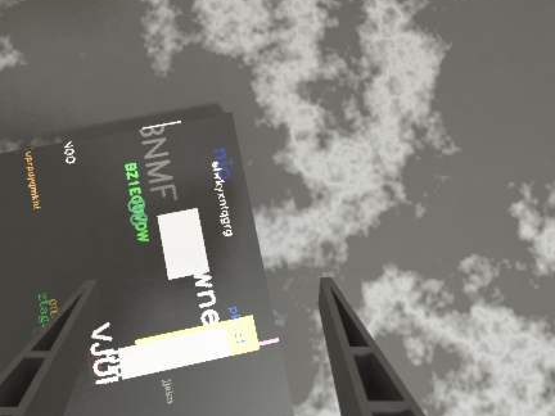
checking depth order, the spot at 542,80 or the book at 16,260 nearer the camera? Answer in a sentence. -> In the comparison between the spot at 542,80 and the book at 16,260, the closer to the camera is the book at 16,260.
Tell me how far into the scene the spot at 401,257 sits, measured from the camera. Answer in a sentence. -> From the lens, the spot at 401,257 is about 25.5 cm away.
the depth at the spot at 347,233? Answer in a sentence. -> The spot at 347,233 sits 25.3 cm from the camera.
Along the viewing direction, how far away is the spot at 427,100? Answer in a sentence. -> The spot at 427,100 has a depth from the camera of 26.9 cm.
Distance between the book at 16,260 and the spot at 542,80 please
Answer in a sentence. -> The distance of the book at 16,260 from the spot at 542,80 is about 30.7 cm.
